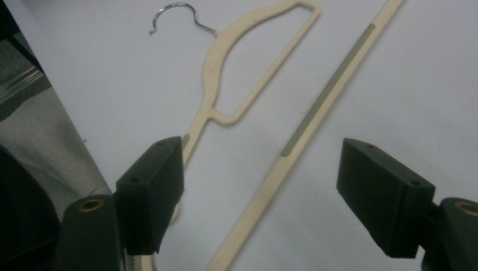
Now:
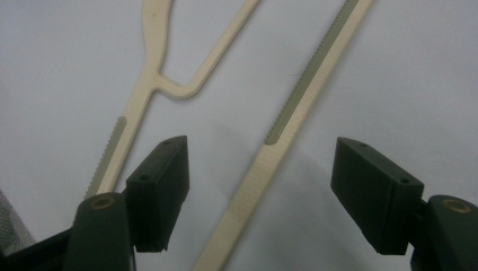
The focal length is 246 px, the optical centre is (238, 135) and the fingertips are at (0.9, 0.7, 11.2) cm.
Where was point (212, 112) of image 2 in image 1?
[246, 135]
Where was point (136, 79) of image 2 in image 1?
[197, 111]
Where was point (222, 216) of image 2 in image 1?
[244, 211]
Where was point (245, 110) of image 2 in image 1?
[269, 134]
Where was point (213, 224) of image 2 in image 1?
[236, 218]
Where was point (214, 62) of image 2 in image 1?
[250, 102]
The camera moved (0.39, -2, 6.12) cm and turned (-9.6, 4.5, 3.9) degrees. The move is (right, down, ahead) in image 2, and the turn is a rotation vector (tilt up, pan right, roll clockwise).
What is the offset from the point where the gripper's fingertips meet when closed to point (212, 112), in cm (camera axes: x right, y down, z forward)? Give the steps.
In image 1: (246, 135)
Lens distortion: small
Corrected for the turn = (246, 135) rotated by (9.6, -4.5, -3.9) degrees = (225, 94)
Shift in y = 94 − 112 = -18 px
Pixels from centre = 94 − 135 = -41 px
Depth = (focal length × move down − pixels from centre × move ahead) / shift = (246 × (-2) − (-41) × 6.12) / (-18) = (-492 − (-250.92)) / (-18) = -241.08 / (-18) = 13.4 cm
Right of the camera = (x − centre x) × depth / focal length = (212 − 238) × 13.4 / 246 = -1.4 cm
Down from the camera = (y − centre y) × depth / focal length = (112 − 135) × 13.4 / 246 = -1.3 cm
From the fingertips = (right, down, depth) − fingertips = (-1.4, -1.3, 13.4) − (0.9, 0.7, 11.2) = (-2.3, -2.0, 2.2) cm
Would closing now pinch that exact spot? no
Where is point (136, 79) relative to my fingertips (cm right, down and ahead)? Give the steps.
In image 1: (197, 111)
Lens distortion: small
Corrected for the turn = (197, 111) rotated by (9.6, -4.5, -3.9) degrees = (172, 71)
Shift in x = 172 − 136 = 36 px
Pixels from centre = 172 − 238 = -66 px
Depth = (focal length × move right − pixels from centre × move ahead) / shift = (246 × 0.39 − (-66) × 6.12) / 36 = (95.94 − (-403.92)) / 36 = 499.86 / 36 = 13.9 cm
Right of the camera = (x − centre x) × depth / focal length = (136 − 238) × 13.9 / 246 = -5.8 cm
Down from the camera = (y − centre y) × depth / focal length = (79 − 135) × 13.9 / 246 = -3.2 cm
From the fingertips = (right, down, depth) − fingertips = (-5.8, -3.2, 13.9) − (0.9, 0.7, 11.2) = (-6.7, -3.9, 2.7) cm
Would closing now pinch that exact spot? no
